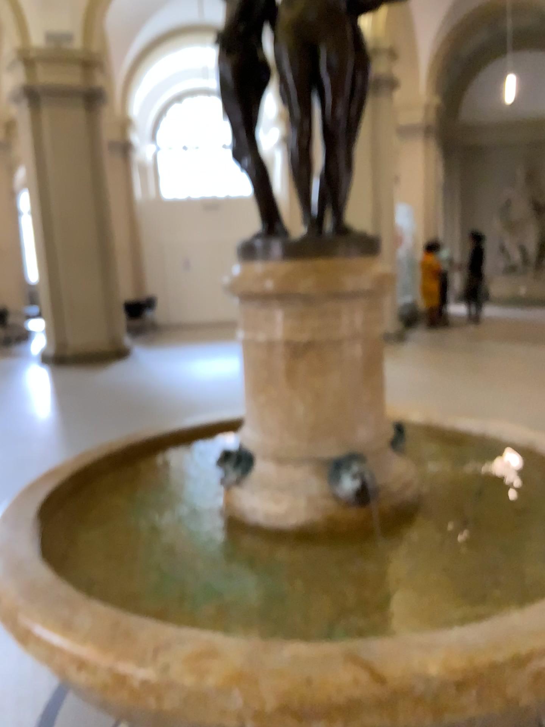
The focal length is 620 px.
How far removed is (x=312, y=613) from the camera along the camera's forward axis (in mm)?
1484

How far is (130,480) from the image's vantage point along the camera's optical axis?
2.33 metres

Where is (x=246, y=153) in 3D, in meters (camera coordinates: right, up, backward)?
(-0.08, 0.62, -1.86)

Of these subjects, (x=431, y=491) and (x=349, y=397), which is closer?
(x=349, y=397)

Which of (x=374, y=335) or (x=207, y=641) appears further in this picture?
(x=374, y=335)

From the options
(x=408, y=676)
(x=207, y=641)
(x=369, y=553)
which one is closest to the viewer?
(x=408, y=676)

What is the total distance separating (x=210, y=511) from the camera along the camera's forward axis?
6.69 feet

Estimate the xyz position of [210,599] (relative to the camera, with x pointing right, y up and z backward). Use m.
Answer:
(-0.16, -0.61, -1.60)

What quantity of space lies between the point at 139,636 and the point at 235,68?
4.84 ft

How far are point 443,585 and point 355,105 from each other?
4.56ft

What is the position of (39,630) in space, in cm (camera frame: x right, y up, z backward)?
(-48, -56, -128)

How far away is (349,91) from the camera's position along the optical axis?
5.92 feet

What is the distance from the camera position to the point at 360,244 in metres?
1.75

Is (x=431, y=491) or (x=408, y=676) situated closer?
(x=408, y=676)

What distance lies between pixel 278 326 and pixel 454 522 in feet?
2.54

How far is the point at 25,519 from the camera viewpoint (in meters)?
1.77

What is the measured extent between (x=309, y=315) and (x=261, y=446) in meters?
0.42

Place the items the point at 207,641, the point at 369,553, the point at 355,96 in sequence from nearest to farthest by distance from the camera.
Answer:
1. the point at 207,641
2. the point at 369,553
3. the point at 355,96

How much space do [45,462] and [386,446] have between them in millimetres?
1492

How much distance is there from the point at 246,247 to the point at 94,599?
1.02m

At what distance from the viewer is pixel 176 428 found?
274 cm

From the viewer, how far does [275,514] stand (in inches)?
68.6

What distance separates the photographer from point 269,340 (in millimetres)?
1759
